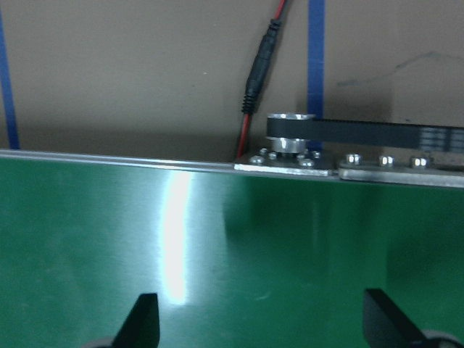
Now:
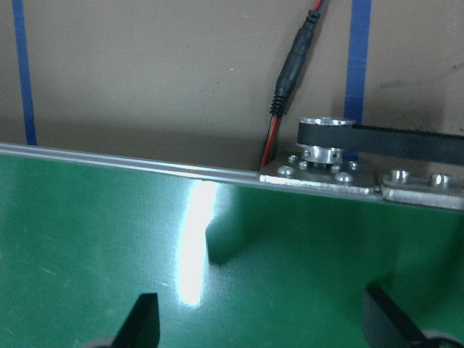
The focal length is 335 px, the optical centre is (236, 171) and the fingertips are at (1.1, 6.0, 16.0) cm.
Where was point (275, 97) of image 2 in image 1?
[246, 97]
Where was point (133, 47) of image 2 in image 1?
[111, 55]
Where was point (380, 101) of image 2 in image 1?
[337, 97]
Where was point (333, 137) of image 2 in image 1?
[297, 129]
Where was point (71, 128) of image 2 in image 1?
[54, 133]
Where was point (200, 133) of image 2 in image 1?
[179, 132]
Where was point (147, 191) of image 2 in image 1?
[136, 184]
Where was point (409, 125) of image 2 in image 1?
[363, 117]
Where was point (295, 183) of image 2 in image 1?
[265, 169]
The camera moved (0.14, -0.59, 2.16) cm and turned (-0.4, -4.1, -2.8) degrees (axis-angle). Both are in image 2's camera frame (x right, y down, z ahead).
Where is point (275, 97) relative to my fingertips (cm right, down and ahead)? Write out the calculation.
Same point in image 1: (246, 97)
Lens distortion: small
Without the rotation = (246, 97) rotated by (0.4, 4.1, 2.8) degrees = (274, 95)
Shift in y = 95 - 97 = -2 px, too small to triangulate
Depth by eye ≈ 19.6 cm
Right of the camera = (x - centre x) · depth / focal length = (275 - 236) · 19.6 / 335 = 2.3 cm
Down from the camera = (y - centre y) · depth / focal length = (97 - 171) · 19.6 / 335 = -4.3 cm
Offset = (right, down, depth) - fingertips = (2.3, -4.3, 19.6) - (1.1, 6.0, 16.0) = (1.2, -10.3, 3.6) cm
If I closed now, would that point be between the fingertips? no
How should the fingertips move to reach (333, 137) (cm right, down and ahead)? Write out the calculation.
Same point in image 1: (297, 129)
Lens distortion: small
Without the rotation = (297, 129) rotated by (0.4, 4.1, 2.8) degrees = (324, 130)
Shift in x = 324 - 333 = -9 px, too small to triangulate
Depth by eye ≈ 15.3 cm
Right of the camera = (x - centre x) · depth / focal length = (333 - 236) · 15.3 / 335 = 4.4 cm
Down from the camera = (y - centre y) · depth / focal length = (137 - 171) · 15.3 / 335 = -1.6 cm
Offset = (right, down, depth) - fingertips = (4.4, -1.6, 15.3) - (1.1, 6.0, 16.0) = (3.3, -7.6, -0.7) cm
If I closed now, would that point be between the fingertips? no
